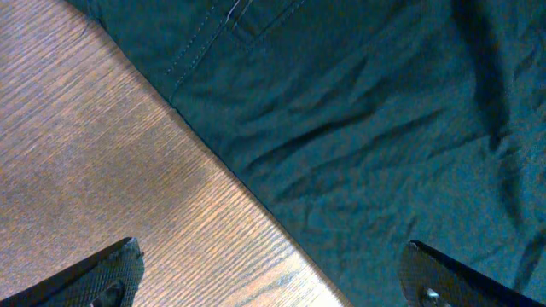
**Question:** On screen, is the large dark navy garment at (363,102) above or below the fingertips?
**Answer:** above

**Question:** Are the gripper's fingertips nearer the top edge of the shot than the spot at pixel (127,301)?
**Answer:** yes

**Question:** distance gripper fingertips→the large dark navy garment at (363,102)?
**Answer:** 149mm

